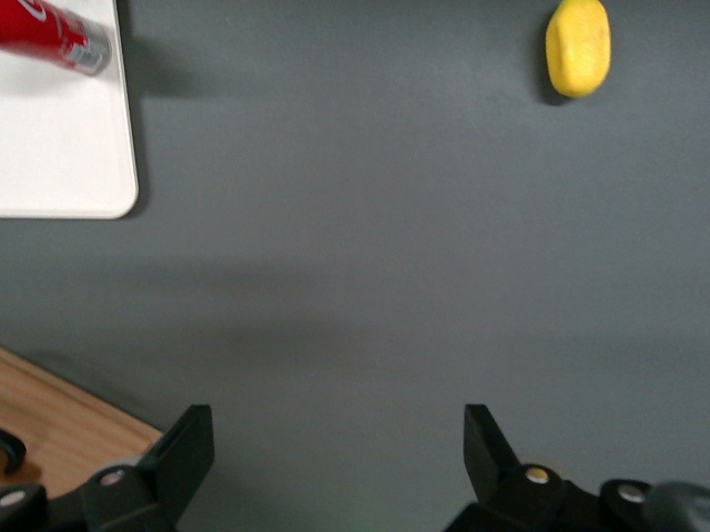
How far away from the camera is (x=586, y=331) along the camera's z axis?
18.97 inches

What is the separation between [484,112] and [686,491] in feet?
1.278

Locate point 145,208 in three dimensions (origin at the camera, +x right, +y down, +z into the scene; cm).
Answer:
(-23.5, -6.3, 46.6)

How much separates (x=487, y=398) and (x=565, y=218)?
22.5 cm

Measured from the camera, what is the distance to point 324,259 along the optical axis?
0.472m

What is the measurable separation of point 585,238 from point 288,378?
0.369 meters

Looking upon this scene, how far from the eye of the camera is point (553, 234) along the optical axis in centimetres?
45.6

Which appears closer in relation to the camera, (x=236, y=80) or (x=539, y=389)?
(x=236, y=80)

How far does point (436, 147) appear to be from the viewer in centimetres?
43.8

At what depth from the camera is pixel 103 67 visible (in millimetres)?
430

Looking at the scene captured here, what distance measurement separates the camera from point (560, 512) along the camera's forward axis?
0.289 ft

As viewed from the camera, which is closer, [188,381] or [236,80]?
[236,80]

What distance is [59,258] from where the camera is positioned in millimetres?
483

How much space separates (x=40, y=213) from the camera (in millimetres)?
470

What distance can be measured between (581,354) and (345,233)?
0.999 feet

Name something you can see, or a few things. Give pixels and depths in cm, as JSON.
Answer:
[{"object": "coke bottle", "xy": [54, 38], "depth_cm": 36.4}, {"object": "tray", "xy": [66, 156], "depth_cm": 45.4}]

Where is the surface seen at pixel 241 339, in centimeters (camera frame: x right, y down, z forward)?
(-13.9, 8.6, 49.9)

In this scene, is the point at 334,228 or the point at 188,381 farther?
the point at 188,381
